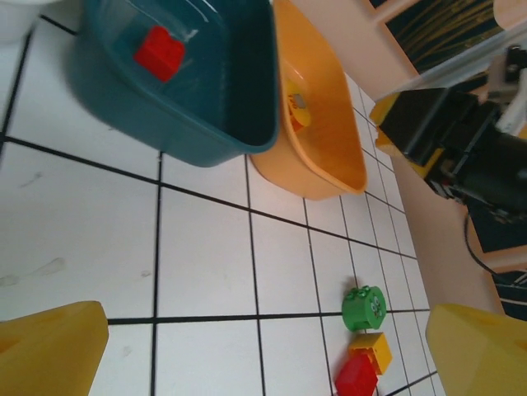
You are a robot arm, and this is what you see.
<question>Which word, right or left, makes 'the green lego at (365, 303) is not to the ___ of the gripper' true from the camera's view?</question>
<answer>Left.</answer>
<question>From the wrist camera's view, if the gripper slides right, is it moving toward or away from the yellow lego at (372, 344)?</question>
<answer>Toward.</answer>
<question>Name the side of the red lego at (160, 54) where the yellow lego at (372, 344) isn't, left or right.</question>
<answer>Left.</answer>
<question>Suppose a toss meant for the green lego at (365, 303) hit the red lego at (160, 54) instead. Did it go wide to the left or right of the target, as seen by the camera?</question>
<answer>Left.</answer>
